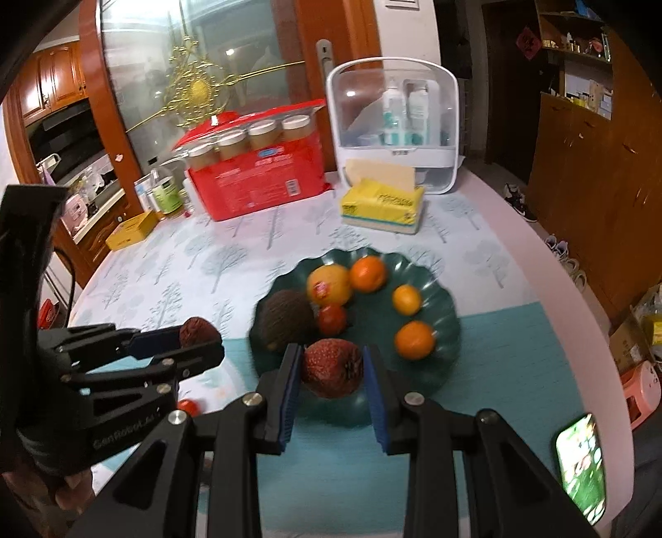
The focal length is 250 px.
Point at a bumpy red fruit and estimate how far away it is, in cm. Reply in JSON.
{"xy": [333, 368], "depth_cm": 11.5}
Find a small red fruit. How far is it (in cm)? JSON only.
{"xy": [188, 406], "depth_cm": 22.4}
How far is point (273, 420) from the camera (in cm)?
7.1
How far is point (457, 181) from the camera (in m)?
0.53
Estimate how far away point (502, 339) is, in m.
0.25
